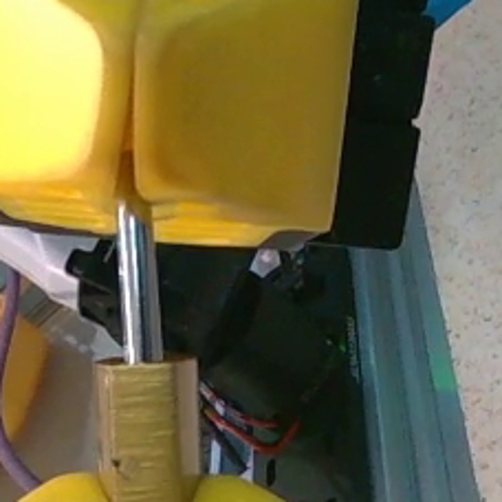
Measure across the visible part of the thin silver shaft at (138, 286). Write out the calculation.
True size: about 1.5 cm
Edges: (134, 213), (144, 363)
Apparent size = sqrt((144 - 134)^2 + (363 - 213)^2) = 150 px
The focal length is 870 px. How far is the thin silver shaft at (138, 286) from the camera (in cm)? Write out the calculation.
Depth = focal length * true size / apparent size = 870 * 1.5 / 150 = 8.7 cm
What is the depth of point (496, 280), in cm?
40.7
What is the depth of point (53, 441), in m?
0.714
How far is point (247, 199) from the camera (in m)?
0.092
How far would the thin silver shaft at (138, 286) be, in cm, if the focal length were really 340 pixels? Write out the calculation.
Depth = focal length * true size / apparent size = 340 * 1.5 / 150 = 3.4 cm
